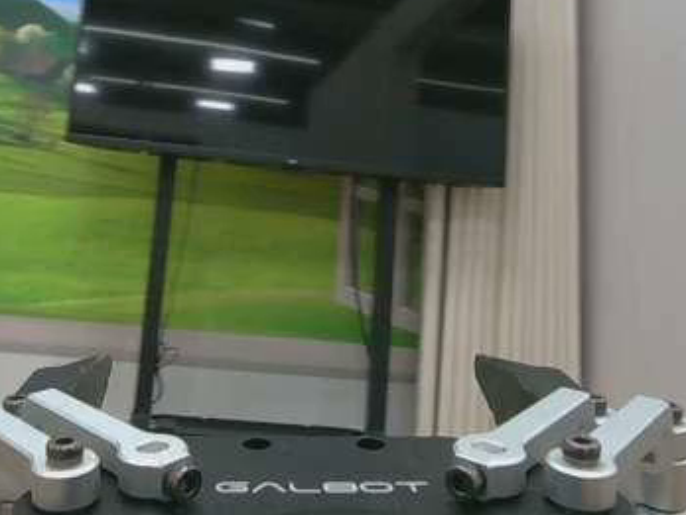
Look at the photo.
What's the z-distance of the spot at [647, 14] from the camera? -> 1696 mm
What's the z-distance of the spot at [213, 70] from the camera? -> 1608 mm
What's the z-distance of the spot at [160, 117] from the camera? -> 1579 mm
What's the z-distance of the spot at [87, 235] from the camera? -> 1783 mm
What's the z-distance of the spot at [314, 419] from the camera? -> 1853 mm
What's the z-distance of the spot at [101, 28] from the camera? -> 1557 mm
